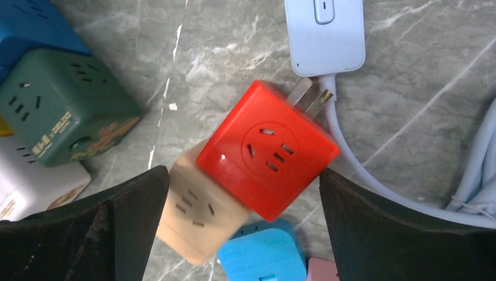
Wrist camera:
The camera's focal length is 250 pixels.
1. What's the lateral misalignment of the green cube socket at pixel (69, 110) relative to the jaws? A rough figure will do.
10 centimeters left
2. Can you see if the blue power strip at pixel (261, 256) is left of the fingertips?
nope
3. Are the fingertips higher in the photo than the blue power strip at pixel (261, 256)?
yep
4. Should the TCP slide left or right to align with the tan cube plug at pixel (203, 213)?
left
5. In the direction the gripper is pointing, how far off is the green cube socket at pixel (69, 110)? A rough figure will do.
3 centimeters
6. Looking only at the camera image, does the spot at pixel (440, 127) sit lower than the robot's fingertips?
nope
